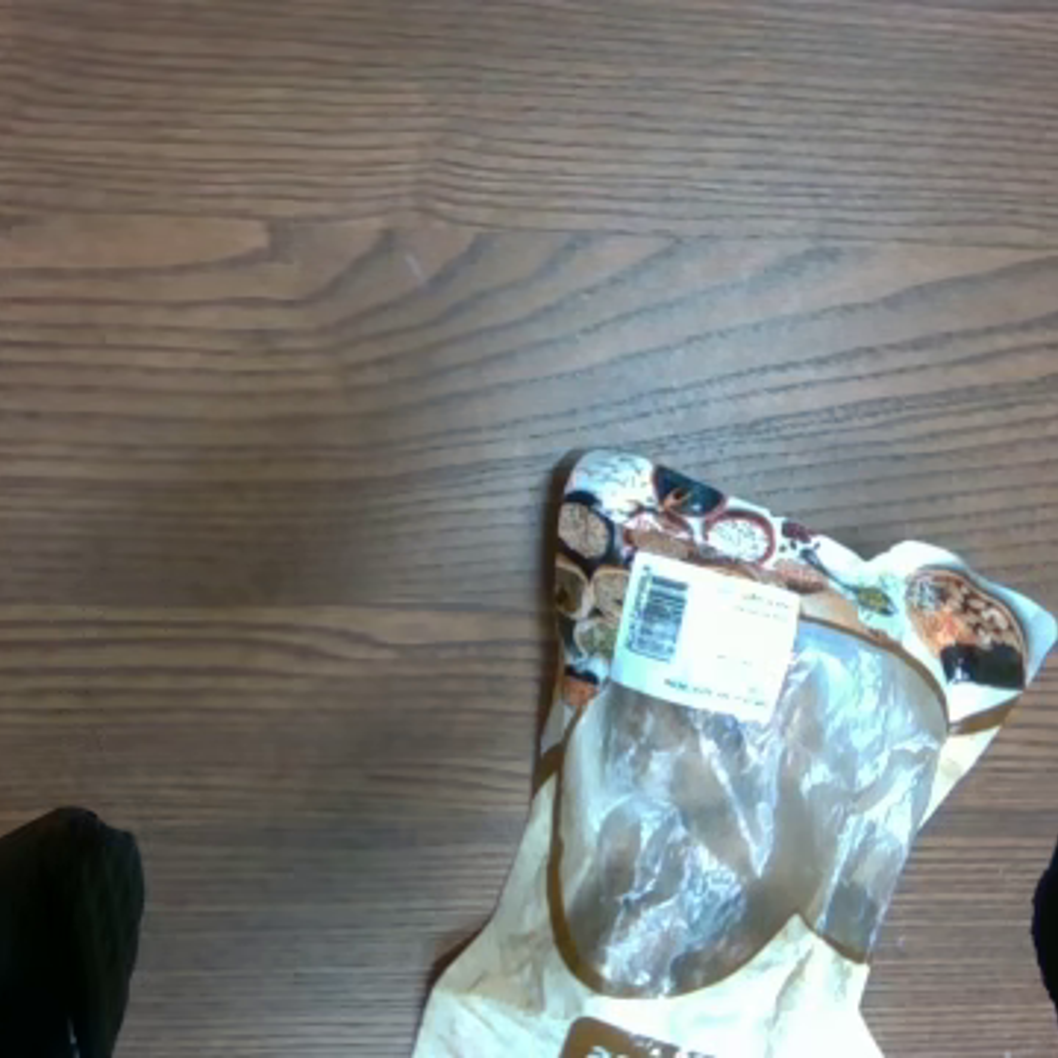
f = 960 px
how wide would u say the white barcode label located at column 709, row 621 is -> 4.8 centimeters
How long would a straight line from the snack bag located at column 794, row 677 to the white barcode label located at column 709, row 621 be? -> 2.9 centimeters
